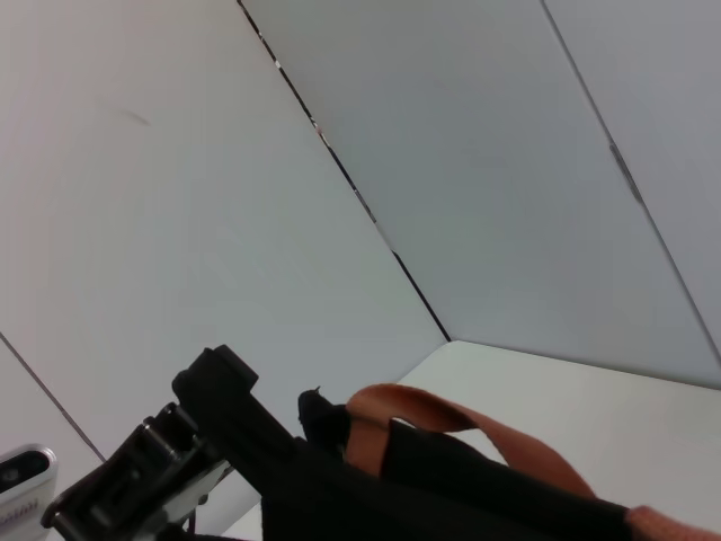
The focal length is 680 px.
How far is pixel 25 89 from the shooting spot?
670 millimetres

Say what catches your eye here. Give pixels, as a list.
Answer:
- orange handle (451,423)

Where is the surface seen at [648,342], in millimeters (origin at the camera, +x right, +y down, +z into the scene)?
(228, 57, 561)

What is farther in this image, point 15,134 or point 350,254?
point 350,254

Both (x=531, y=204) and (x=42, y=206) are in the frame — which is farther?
(x=42, y=206)

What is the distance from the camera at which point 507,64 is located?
1.639 feet

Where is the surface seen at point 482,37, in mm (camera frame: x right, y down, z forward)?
(84, -172, 503)

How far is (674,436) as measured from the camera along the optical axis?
499 mm

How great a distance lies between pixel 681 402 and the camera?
528mm

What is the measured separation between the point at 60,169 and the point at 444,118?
0.385 m

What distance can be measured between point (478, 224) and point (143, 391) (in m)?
0.392

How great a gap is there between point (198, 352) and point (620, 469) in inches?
17.74

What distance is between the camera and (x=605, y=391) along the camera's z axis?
1.950ft

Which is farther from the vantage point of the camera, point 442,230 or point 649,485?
point 442,230

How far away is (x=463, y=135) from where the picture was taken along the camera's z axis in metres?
0.589

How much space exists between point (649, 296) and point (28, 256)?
1.872 ft

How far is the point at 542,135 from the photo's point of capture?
0.514m

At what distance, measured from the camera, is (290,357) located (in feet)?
2.621
